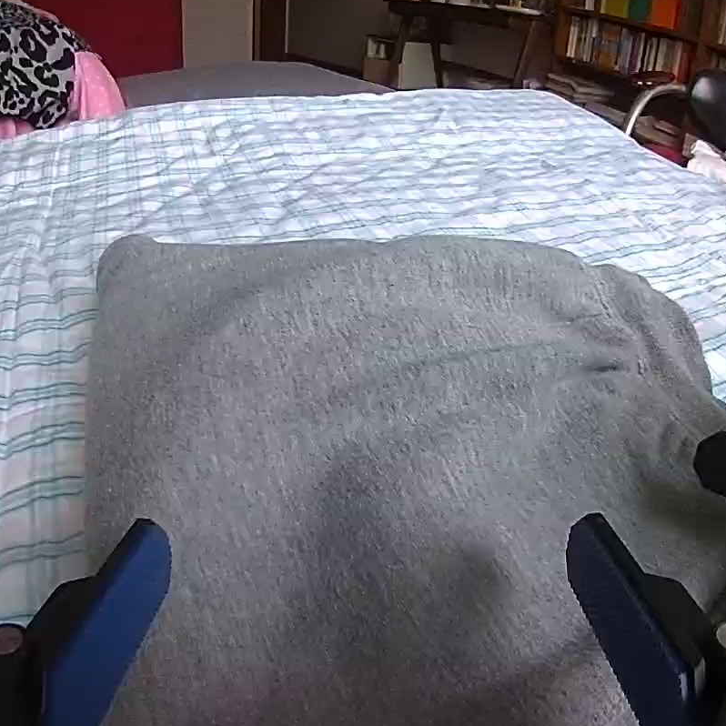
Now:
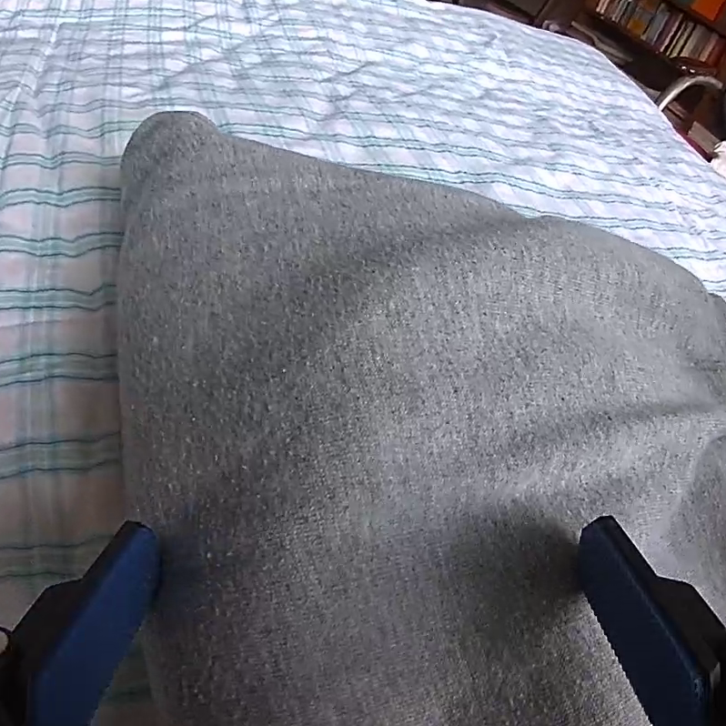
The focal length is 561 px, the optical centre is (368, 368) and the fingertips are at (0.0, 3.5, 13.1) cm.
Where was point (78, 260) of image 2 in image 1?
[76, 363]
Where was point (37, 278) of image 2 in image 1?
[46, 379]
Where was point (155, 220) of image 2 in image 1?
[101, 315]
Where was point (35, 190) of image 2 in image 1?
[42, 320]
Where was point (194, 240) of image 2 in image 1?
[120, 320]
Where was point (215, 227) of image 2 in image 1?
[142, 308]
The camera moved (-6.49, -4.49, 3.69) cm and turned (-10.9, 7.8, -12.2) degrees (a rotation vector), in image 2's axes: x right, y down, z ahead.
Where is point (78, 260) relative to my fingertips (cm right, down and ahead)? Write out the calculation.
Same point in image 1: (76, 363)
Lens distortion: too large to triangulate
Depth ≈ 20.4 cm
Right of the camera ≈ -11.8 cm
Down from the camera ≈ -4.4 cm
From the fingertips = (right, down, depth) − fingertips = (-11.8, -4.4, 20.4) − (0.0, 3.5, 13.1) = (-11.8, -7.9, 7.3) cm
Between the fingers? no
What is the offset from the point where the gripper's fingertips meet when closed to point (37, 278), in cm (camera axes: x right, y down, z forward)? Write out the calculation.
Same point in image 1: (46, 379)
Lens distortion: noticeable, but triangulation still works here
With the camera's turn undone = (46, 379) rotated by (10.9, -7.8, 12.2) degrees = (-58, 181)
Parallax in y = 181 − 278 = -97 px
Pixels from centre = 181 − 368 = -187 px
Depth = (focal length × move down − pixels from centre × move ahead) / parallax = (561 × (-4.49) − (-187) × 3.69) / (-97) = (-2518.89 − (-690.03)) / (-97) = -1828.86 / (-97) = 18.9 cm
Right of the camera ≈ -12.9 cm
Down from the camera ≈ -3.5 cm
From the fingertips = (right, down, depth) − fingertips = (-12.9, -3.5, 18.9) − (0.0, 3.5, 13.1) = (-12.9, -7.0, 5.8) cm
Between the fingers? no
